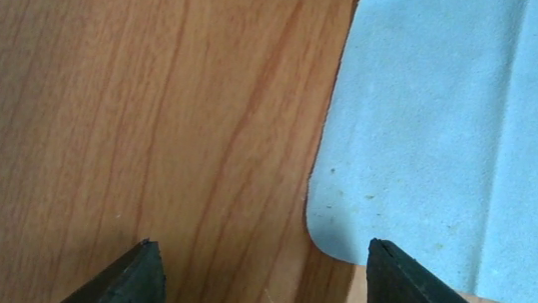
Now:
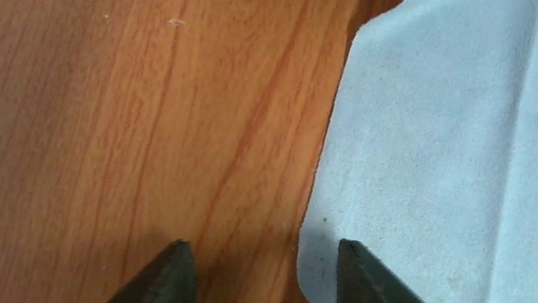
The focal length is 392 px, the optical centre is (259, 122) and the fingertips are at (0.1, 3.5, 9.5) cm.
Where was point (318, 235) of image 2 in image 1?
[326, 185]
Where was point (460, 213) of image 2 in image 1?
[458, 165]
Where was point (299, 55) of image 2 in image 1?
[308, 15]
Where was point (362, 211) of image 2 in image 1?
[368, 163]
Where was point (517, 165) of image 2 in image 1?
[510, 122]
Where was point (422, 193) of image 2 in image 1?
[423, 146]
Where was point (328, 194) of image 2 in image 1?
[336, 146]
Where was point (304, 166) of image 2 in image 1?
[313, 120]
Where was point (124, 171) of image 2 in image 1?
[138, 123]
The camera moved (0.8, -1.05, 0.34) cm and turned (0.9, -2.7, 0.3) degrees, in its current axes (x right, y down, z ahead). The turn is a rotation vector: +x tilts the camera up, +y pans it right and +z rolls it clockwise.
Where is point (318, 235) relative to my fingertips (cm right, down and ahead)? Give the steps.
Match in image 1: (326, 185)
Lens distortion: small
With the camera's turn undone = (326, 185) rotated by (-0.9, 2.7, -0.3) degrees = (346, 192)
Disparity in y = 192 − 235 = -43 px
Pixels from centre = 192 − 122 = 70 px
Depth = (focal length × move down − pixels from centre × move ahead) / disparity = (392 × (-1.05) − 70 × 0.34) / (-43) = (-411.6 − 23.8) / (-43) = -435.4 / (-43) = 10.1 cm
Right of the camera = (x − centre x) × depth / focal length = (318 − 259) × 10.1 / 392 = 1.5 cm
Down from the camera = (y − centre y) × depth / focal length = (235 − 122) × 10.1 / 392 = 2.9 cm
Offset = (right, down, depth) − fingertips = (1.5, 2.9, 10.1) − (0.1, 3.5, 9.5) = (1.4, -0.6, 0.6) cm
Between the fingers? maybe
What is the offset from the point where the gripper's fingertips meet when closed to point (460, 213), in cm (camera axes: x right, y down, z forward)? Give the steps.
Match in image 1: (458, 165)
Lens distortion: small
With the camera's turn undone = (458, 165) rotated by (-0.9, 2.7, -0.3) degrees = (482, 171)
Disparity in y = 171 − 213 = -42 px
Pixels from centre = 171 − 122 = 49 px
Depth = (focal length × move down − pixels from centre × move ahead) / disparity = (392 × (-1.05) − 49 × 0.34) / (-42) = (-411.6 − 16.66) / (-42) = -428.26 / (-42) = 10.2 cm
Right of the camera = (x − centre x) × depth / focal length = (460 − 259) × 10.2 / 392 = 5.2 cm
Down from the camera = (y − centre y) × depth / focal length = (213 − 122) × 10.2 / 392 = 2.4 cm
Offset = (right, down, depth) − fingertips = (5.2, 2.4, 10.2) − (0.1, 3.5, 9.5) = (5.1, -1.1, 0.7) cm
Between the fingers? no
